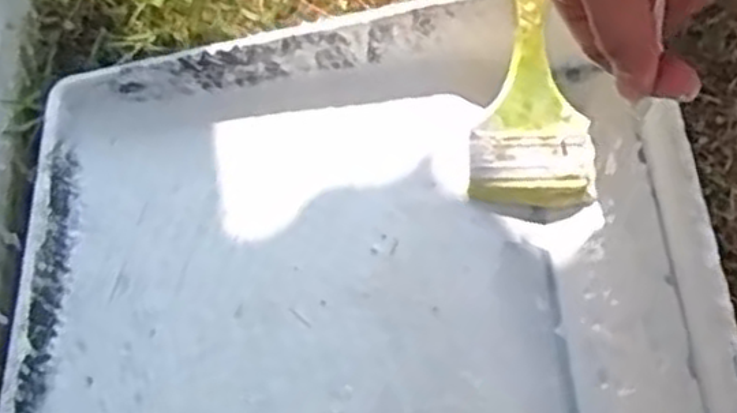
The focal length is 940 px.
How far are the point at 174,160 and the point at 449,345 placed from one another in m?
0.21

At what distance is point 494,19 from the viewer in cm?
54.3

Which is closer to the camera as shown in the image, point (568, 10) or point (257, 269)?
point (568, 10)

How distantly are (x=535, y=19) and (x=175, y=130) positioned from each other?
0.752 ft

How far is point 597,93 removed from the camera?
0.56m

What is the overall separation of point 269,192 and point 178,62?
9.7 cm

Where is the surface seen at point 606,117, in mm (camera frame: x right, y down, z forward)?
(144, -54, 558)

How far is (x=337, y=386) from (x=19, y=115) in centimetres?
24.9

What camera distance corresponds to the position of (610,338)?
19.02 inches

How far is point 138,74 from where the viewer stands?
22.52 inches

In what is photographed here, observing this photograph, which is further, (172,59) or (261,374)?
(172,59)

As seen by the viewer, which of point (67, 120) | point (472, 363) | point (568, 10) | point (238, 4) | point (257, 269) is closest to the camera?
point (568, 10)

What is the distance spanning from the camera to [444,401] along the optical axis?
0.46m

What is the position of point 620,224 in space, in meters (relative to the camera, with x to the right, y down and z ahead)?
(0.142, 0.010, 0.520)

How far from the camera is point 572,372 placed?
478 mm

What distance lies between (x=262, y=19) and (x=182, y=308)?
214 mm

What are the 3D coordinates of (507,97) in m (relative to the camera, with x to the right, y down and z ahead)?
(0.076, -0.060, 0.513)

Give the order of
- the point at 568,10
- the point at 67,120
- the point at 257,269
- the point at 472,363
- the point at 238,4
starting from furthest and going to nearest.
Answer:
the point at 238,4 > the point at 67,120 > the point at 257,269 > the point at 472,363 > the point at 568,10

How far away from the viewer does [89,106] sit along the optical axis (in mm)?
589

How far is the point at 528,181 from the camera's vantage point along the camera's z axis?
51.7 centimetres

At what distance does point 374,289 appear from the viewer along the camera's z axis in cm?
50.4

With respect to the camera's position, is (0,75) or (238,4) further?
(238,4)

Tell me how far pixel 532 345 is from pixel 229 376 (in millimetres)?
158
